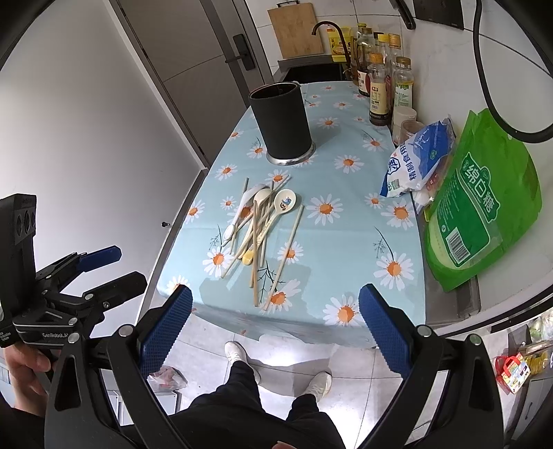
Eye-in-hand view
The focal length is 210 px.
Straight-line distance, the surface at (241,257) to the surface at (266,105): 28.0cm.
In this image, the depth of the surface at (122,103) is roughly 103.9cm.
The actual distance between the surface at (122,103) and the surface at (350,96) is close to 150.7cm.
